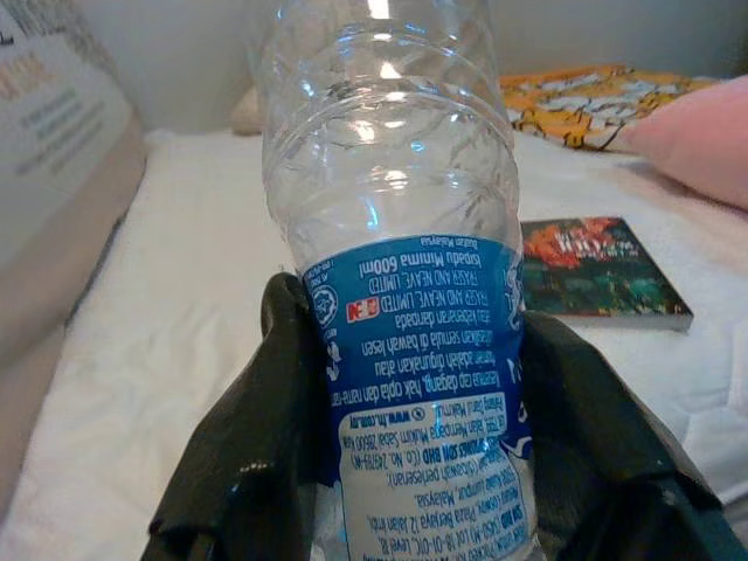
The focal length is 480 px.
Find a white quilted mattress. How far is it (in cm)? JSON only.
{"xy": [165, 330], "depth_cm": 45.9}
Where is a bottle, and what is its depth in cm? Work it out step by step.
Pixel: (390, 170)
Opposite edges: (309, 290), (520, 266)
Size in pixels = √((520 − 309)² + (290 − 266)²) = 212 px
Physical size ≈ 3.8 cm
Distance = focal length × physical size ÷ size in pixels = 480 × 3.8 ÷ 212 = 8.6 cm
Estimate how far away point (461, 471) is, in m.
0.068
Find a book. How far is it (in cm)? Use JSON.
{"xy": [590, 275], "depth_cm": 47.9}
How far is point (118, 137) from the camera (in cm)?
83.7
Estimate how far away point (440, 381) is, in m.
0.069
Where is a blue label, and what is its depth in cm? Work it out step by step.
Pixel: (418, 320)
Opposite edges: (331, 404), (520, 394)
Size in pixels = √((520 − 331)² + (404 − 394)²) = 189 px
Physical size ≈ 2.9 cm
Distance = focal length × physical size ÷ size in pixels = 480 × 2.9 ÷ 189 = 7.4 cm
